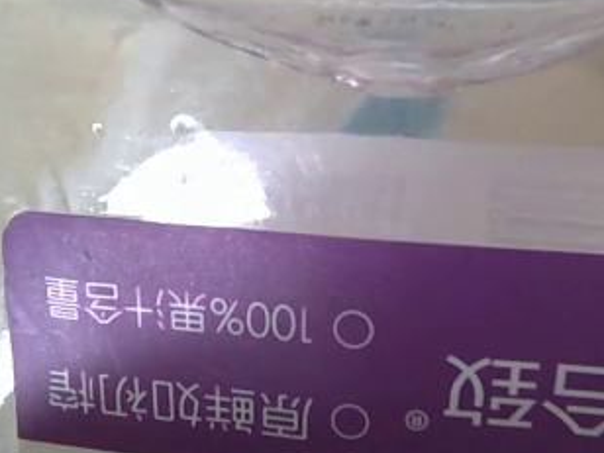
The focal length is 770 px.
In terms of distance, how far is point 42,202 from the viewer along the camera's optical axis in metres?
0.063

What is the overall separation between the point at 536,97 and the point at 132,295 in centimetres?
3.3

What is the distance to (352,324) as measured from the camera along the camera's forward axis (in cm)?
5.5

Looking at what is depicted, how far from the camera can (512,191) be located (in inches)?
2.07

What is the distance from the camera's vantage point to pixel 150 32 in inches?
2.50

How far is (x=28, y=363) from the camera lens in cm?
6.1

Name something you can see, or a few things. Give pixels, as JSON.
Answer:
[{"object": "clear juice bottle", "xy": [399, 383]}]

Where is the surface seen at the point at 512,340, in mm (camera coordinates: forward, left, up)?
(52, -15, -8)

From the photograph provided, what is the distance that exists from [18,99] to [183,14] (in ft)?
0.051

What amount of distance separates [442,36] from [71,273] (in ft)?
0.108

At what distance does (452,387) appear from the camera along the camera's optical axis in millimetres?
53

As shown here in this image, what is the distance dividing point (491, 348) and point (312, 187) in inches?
0.67

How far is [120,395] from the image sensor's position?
0.195 ft

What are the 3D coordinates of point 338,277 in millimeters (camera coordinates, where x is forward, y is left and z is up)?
(55, -3, -4)

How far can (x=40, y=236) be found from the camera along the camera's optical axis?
0.199ft
